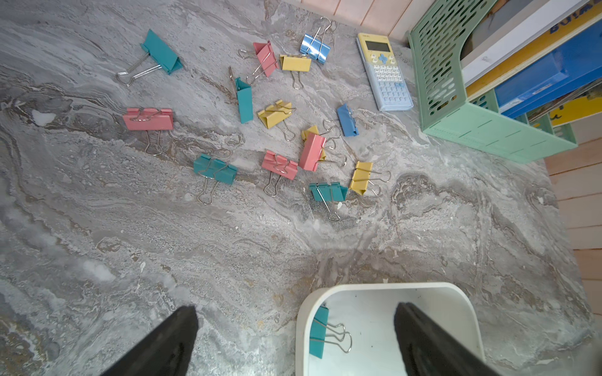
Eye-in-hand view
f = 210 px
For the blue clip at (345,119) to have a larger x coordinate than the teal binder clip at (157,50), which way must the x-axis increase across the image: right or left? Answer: Right
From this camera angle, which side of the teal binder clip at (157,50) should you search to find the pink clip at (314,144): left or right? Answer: Right
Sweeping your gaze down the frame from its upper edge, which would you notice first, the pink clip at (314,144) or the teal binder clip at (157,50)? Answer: The teal binder clip
